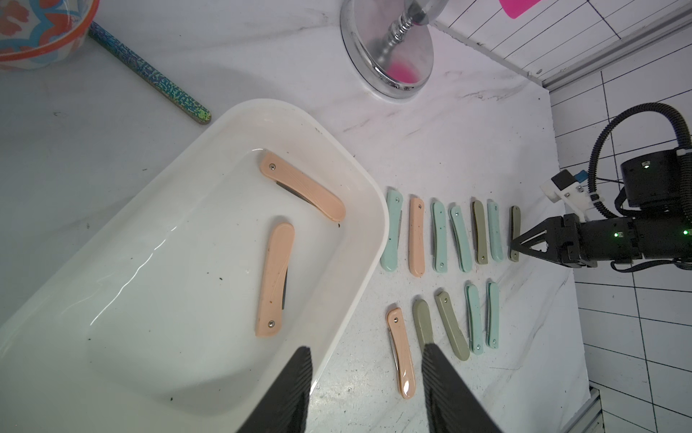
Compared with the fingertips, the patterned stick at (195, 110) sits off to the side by 14.2 centimeters to the left.
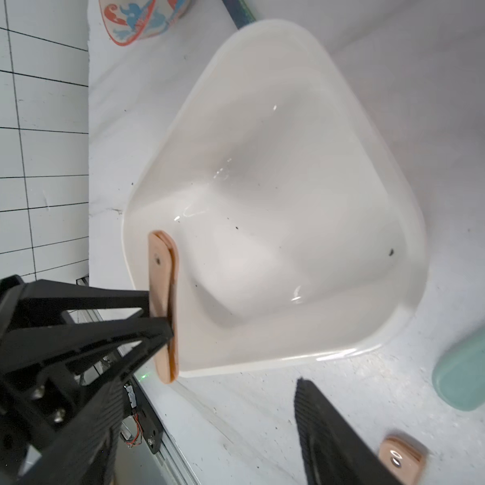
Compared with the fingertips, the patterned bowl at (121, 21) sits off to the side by 8.7 centimeters to the left.
